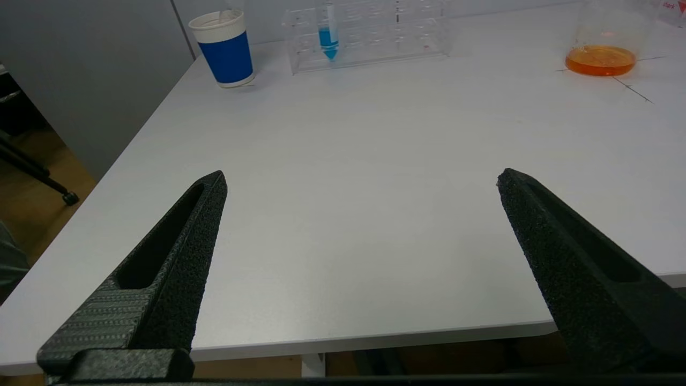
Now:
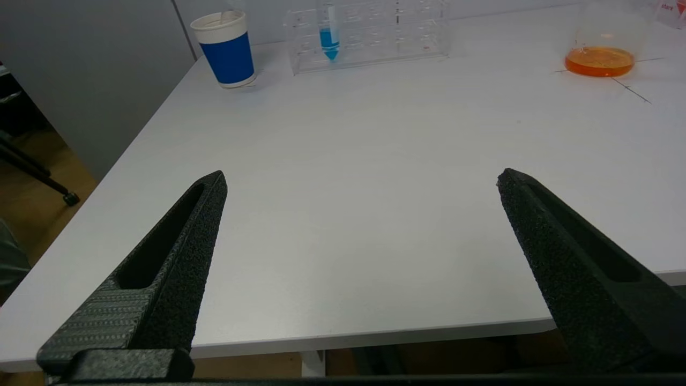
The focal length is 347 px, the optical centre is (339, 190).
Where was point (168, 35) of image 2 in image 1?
[166, 34]
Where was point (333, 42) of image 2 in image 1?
[332, 41]
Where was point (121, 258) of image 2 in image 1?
[120, 259]
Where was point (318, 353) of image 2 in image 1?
[319, 354]
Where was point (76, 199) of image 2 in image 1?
[75, 199]
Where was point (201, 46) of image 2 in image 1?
[200, 45]
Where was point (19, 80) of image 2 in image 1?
[17, 79]
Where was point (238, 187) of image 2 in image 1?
[238, 188]
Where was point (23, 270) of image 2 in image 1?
[22, 270]
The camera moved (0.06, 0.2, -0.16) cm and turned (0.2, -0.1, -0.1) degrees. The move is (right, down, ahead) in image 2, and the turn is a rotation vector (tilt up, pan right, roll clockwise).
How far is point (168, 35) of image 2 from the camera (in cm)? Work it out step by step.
Match in image 1: (166, 34)
Lens distortion: small
Corrected for the turn = (166, 34) rotated by (-0.2, 0.1, 0.1) degrees = (167, 35)
Parallax in x = 167 - 168 = -1 px, too small to triangulate
Estimated depth ≈ 70.1 cm
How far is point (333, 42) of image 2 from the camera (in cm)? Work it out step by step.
Match in image 1: (332, 41)
Lens distortion: small
Corrected for the turn = (332, 41) rotated by (-0.2, 0.1, 0.1) degrees = (333, 42)
Parallax in x = 333 - 333 = 0 px, too small to triangulate
Estimated depth ≈ 51.1 cm
